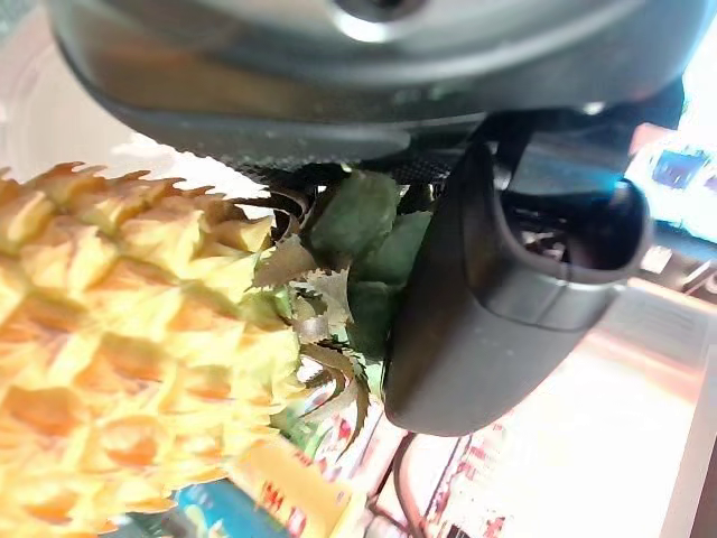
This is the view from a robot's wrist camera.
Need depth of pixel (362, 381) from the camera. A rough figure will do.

Approximately 10 centimetres.

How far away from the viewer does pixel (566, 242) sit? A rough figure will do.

6 centimetres from the camera.

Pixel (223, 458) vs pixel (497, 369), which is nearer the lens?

Pixel (497, 369) is in front.

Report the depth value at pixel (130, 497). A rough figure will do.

Estimated at 9 centimetres.

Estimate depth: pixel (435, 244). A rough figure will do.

Roughly 6 centimetres.

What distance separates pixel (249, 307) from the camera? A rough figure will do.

The camera is 9 centimetres from pixel (249, 307).

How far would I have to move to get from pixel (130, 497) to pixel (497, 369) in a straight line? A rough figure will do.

That's roughly 10 centimetres.

